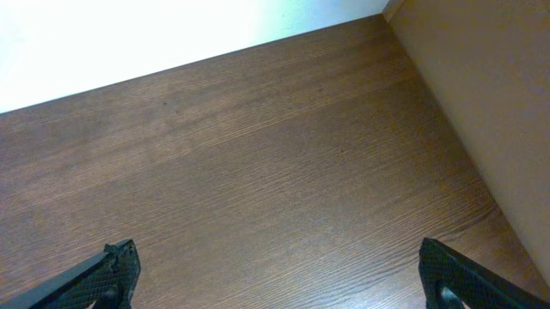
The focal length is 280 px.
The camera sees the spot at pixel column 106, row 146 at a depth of 40.3 centimeters.
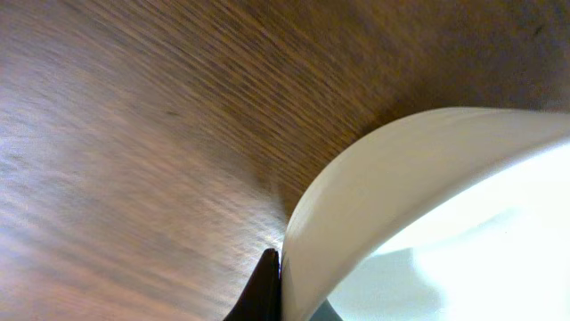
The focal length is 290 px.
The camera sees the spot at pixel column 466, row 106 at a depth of 9.3 centimeters.
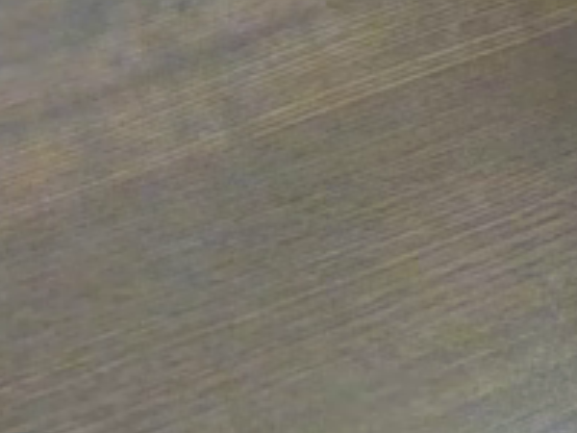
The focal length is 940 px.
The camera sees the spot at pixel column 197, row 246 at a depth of 42.1 centimeters.
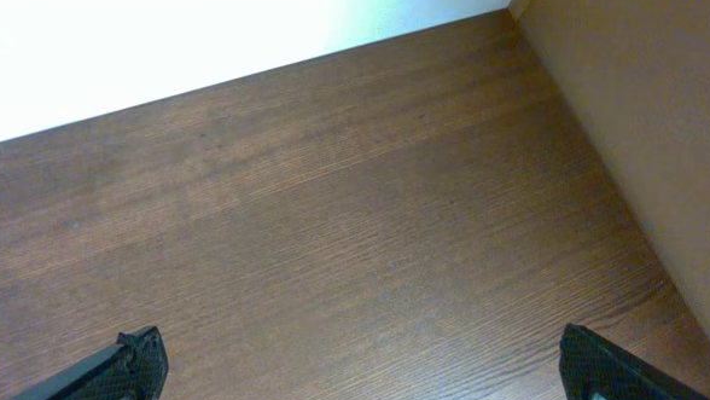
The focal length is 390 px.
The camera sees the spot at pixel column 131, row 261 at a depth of 38.2 centimeters.
